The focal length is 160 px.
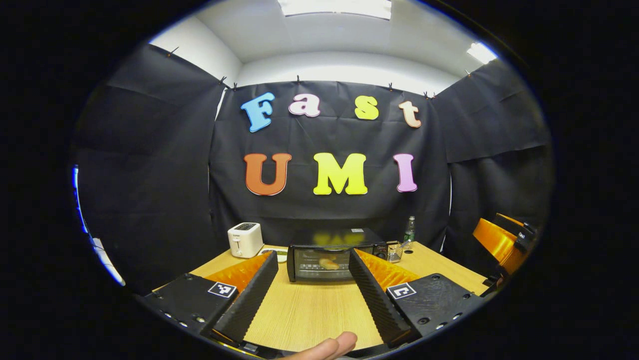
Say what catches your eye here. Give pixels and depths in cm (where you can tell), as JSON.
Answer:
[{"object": "white toaster", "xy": [244, 239], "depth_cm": 58.5}, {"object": "wooden table", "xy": [309, 310]}, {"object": "oven", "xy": [332, 255], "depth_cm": 44.8}, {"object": "bottle", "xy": [410, 230], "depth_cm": 66.4}, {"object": "small wire basket", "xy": [394, 251]}, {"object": "small dish", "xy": [280, 253], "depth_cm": 67.9}]

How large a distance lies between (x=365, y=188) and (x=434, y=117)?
0.908 meters

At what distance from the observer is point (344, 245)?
0.440m

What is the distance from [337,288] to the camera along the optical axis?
0.420 metres

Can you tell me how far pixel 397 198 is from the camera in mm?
887

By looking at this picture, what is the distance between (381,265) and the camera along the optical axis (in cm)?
10.6

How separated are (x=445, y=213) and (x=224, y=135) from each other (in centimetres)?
164.6

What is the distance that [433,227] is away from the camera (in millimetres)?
837

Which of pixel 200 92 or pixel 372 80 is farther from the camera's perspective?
pixel 372 80

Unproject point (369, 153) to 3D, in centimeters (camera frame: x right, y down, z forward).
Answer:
(33.6, -21.5, 96.7)

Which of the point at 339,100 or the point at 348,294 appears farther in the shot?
the point at 339,100

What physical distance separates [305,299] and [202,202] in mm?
843

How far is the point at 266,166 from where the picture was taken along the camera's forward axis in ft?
3.058

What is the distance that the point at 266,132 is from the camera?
3.149ft

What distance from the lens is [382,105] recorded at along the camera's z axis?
3.359ft

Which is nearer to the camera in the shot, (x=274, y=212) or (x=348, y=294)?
(x=348, y=294)

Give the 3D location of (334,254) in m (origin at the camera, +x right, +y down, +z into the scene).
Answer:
(0.054, 0.251, 0.447)

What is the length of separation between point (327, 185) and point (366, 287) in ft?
2.759
